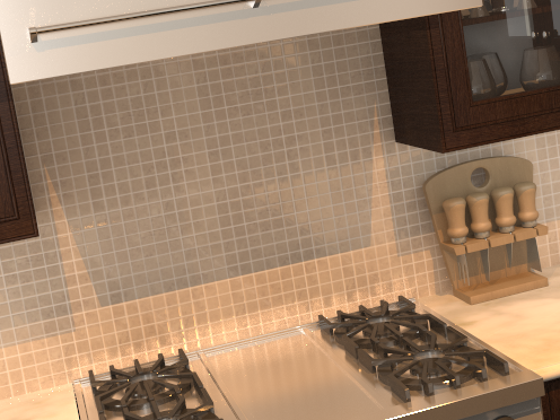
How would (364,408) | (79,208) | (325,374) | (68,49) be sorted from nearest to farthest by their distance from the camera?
(68,49)
(364,408)
(325,374)
(79,208)

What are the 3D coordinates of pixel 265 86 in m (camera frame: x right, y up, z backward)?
(-0.04, 0.31, -2.49)

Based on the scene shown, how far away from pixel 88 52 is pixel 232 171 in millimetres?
775

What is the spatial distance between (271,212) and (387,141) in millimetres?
360

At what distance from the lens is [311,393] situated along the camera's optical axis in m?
2.17

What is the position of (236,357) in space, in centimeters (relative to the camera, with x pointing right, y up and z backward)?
(-11, -36, -247)

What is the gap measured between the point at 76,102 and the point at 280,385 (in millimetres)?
821

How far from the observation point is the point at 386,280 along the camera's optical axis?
2.66m

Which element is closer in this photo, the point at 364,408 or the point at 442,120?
the point at 364,408

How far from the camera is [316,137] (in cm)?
255

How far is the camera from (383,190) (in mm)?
2618

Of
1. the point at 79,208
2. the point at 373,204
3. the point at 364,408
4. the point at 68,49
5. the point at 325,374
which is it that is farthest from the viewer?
the point at 373,204

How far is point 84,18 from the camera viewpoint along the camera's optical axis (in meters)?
1.77

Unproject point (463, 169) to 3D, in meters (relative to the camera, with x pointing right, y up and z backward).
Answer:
(0.48, 0.11, -2.60)

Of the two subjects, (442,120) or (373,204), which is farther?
(373,204)

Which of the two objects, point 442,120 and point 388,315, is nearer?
point 442,120

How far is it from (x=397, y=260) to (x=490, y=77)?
0.58 metres

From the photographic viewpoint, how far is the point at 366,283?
265 centimetres

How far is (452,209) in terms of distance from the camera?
2.54 metres

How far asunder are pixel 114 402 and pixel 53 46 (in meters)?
0.88

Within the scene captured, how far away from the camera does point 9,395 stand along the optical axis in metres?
2.44

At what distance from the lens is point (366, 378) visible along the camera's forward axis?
2.20 metres

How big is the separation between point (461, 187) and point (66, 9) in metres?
1.24
